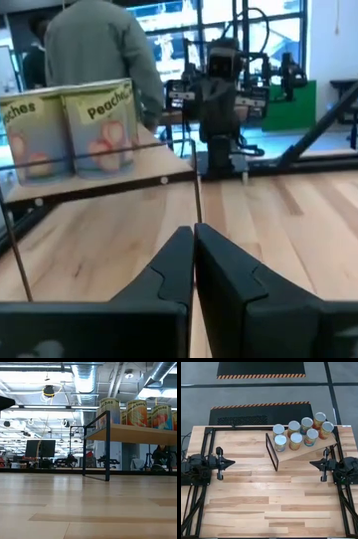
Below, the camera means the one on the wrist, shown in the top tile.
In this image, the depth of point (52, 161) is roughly 0.315 meters.
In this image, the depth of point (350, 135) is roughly 3.435 meters.
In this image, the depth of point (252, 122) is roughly 0.592 meters.
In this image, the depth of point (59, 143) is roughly 0.340 meters.
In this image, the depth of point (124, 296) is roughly 0.060 meters.
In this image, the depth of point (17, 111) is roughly 0.321 meters.
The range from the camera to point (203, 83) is 0.560 meters.
